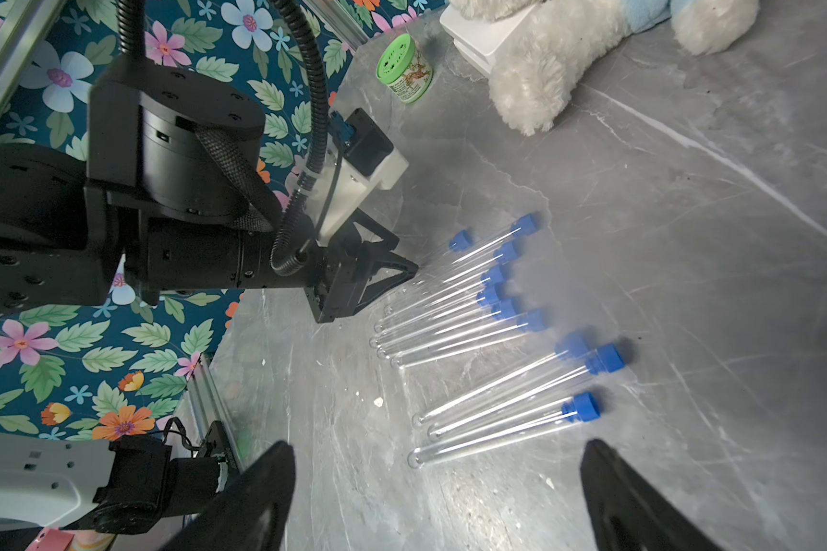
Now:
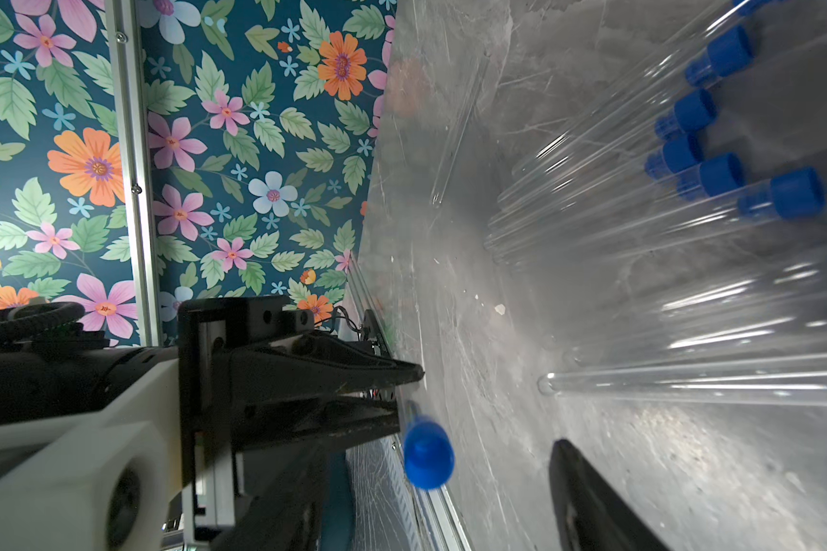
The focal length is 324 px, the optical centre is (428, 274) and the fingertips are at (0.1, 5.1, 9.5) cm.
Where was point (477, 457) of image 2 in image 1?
out of view
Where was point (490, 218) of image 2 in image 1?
[378, 321]
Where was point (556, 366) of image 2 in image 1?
[421, 441]
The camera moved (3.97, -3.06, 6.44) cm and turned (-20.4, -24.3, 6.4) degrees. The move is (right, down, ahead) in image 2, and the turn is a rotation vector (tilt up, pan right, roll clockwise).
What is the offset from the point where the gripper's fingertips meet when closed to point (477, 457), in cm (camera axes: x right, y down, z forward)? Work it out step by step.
In image 1: out of view, so can't triangulate
Depth by eye ≈ 28.6 cm
Right of the camera ≈ 4.3 cm
Down from the camera ≈ 15.1 cm
Offset = (right, down, depth) - fingertips = (4.3, 15.1, 28.6) - (0.1, 5.1, 9.5) = (4.2, 10.0, 19.1) cm
Between the fingers? no
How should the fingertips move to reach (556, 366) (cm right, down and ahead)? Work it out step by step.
In image 1: (421, 441)
Lens distortion: small, but non-square pixels can throw off triangulation
Depth by eye ≈ 21.3 cm
Right of the camera ≈ 8.4 cm
Down from the camera ≈ 5.6 cm
Offset = (right, down, depth) - fingertips = (8.4, 5.6, 21.3) - (0.1, 5.1, 9.5) = (8.3, 0.5, 11.8) cm
Between the fingers? no
